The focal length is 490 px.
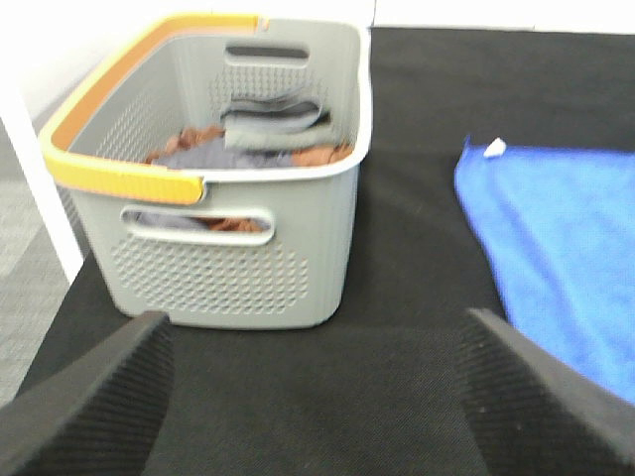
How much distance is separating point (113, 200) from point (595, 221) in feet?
1.807

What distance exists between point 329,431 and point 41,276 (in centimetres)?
157.7

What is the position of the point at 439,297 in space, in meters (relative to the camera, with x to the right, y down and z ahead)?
(0.128, 0.084, 0.510)

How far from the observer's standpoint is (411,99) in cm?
87.5

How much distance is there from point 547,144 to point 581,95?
208 mm

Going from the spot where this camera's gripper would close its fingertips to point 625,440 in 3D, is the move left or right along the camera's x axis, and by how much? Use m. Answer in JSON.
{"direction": "right", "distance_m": 0.042}

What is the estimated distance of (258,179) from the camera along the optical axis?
0.342 metres

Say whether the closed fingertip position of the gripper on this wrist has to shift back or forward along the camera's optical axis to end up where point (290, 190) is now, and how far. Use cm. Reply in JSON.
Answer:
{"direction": "forward", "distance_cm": 23.5}

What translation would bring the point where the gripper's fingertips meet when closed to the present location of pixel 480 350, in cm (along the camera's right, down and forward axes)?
(3.6, -0.3, -1.4)

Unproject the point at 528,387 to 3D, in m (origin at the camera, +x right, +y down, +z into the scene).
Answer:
(0.038, 0.030, 0.088)

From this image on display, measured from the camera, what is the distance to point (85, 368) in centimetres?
8.8

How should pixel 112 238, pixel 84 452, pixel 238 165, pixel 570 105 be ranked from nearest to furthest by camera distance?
pixel 84 452 → pixel 112 238 → pixel 238 165 → pixel 570 105

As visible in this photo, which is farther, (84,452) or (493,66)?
(493,66)

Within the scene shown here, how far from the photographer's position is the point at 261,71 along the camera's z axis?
26.65 inches

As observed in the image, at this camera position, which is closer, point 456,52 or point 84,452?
point 84,452

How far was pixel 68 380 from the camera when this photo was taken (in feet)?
0.275

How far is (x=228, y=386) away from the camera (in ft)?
1.404

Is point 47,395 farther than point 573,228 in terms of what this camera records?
No

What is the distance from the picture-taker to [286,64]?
0.670m

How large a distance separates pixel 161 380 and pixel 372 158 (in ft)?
2.078

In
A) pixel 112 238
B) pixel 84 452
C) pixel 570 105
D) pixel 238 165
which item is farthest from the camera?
pixel 570 105

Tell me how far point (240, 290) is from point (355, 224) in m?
0.214

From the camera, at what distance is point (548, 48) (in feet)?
3.505

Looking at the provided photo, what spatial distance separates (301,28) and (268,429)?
48.1 cm

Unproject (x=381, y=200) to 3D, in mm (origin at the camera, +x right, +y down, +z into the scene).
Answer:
(86, -20, 639)

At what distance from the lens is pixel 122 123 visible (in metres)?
0.529

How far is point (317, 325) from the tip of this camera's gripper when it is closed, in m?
0.367
